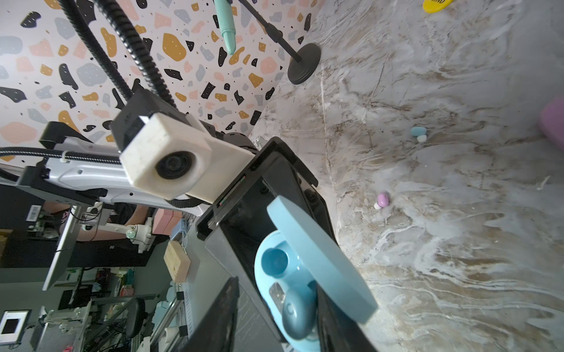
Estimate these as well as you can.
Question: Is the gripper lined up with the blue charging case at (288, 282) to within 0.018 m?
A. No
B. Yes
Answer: B. Yes

